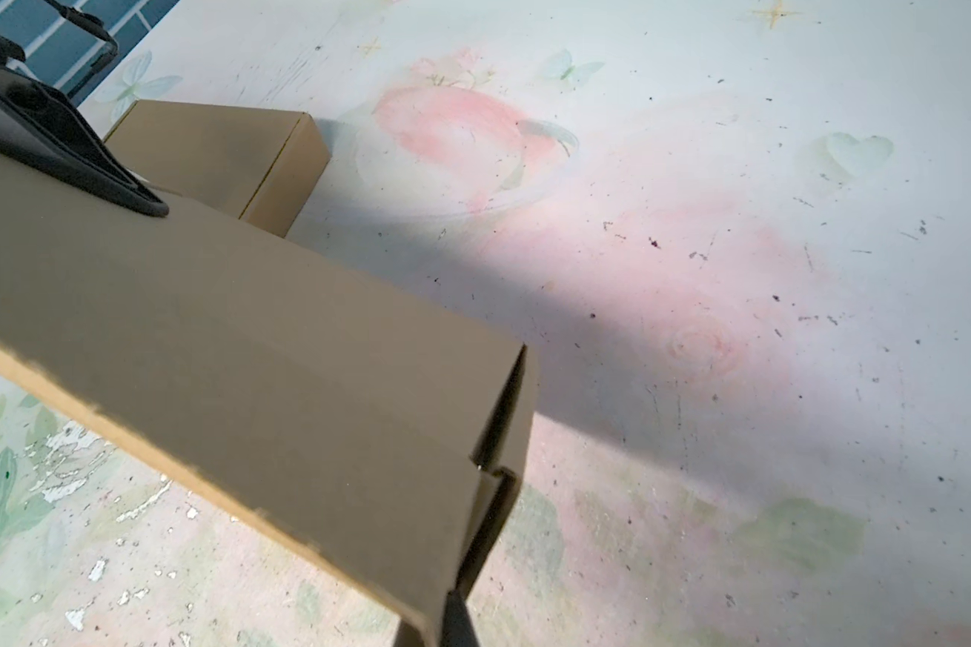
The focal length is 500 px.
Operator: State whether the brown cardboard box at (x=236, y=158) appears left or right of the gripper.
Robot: left
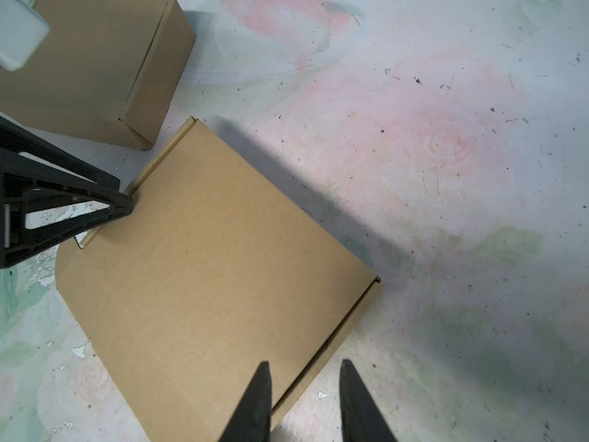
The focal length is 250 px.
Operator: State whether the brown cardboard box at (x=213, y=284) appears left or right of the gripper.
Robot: left
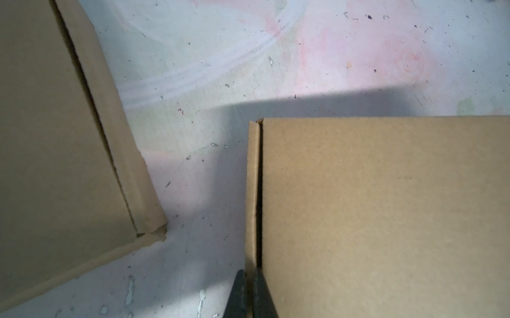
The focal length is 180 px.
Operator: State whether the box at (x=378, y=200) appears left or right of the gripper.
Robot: right
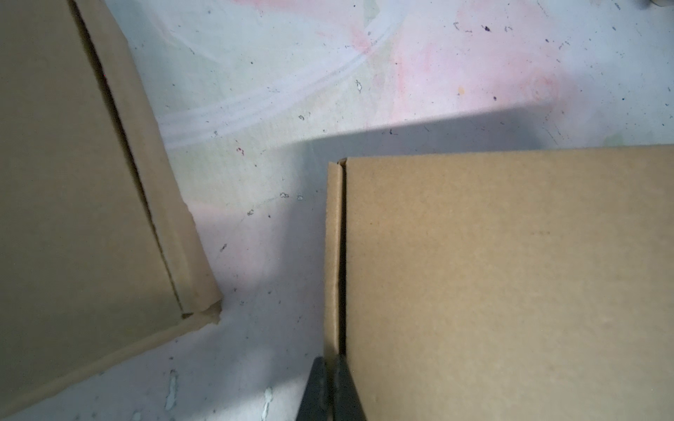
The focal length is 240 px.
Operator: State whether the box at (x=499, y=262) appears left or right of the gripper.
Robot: right
